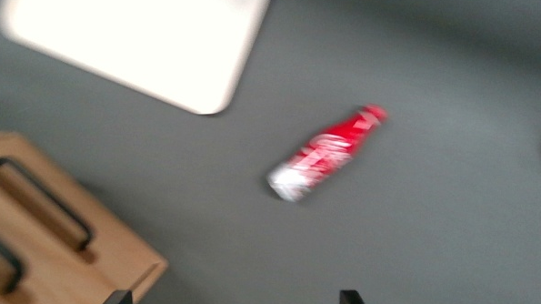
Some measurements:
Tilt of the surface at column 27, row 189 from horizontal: 23 degrees
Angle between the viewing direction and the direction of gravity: 5 degrees
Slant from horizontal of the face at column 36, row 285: 86 degrees
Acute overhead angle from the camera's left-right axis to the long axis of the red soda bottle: 39 degrees
